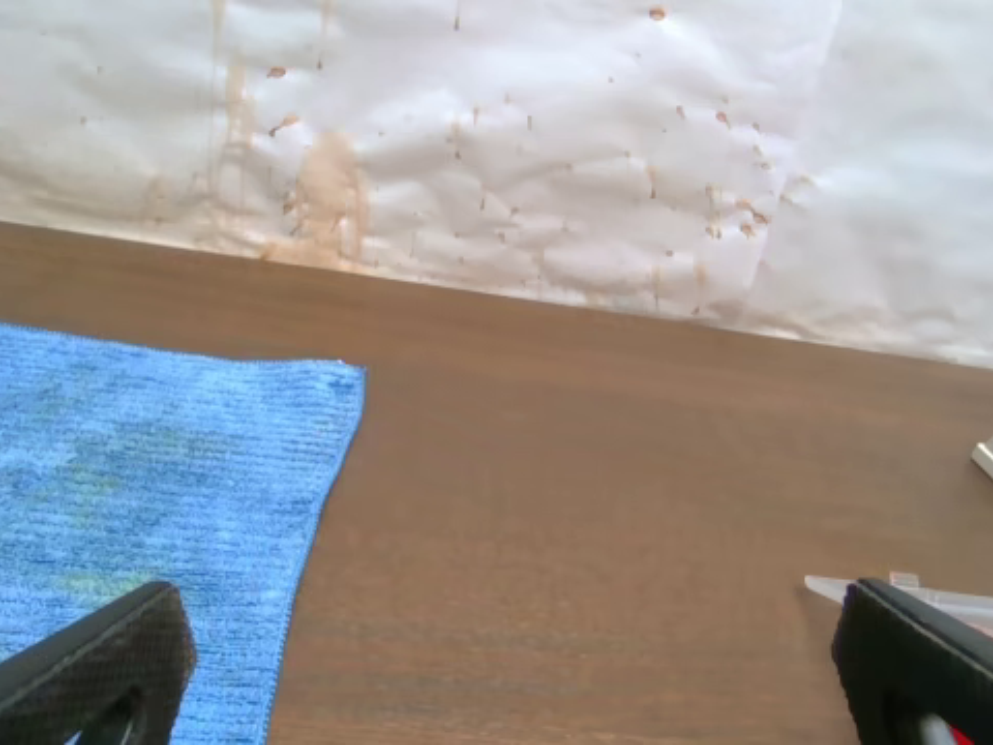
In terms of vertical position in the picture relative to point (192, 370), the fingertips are further down.
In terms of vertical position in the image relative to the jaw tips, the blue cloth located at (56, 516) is further up.
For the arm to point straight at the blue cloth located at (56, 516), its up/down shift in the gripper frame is 12.2 centimetres down.
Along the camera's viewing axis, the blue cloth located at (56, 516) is 30.8 centimetres out.
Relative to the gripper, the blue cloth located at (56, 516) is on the left.
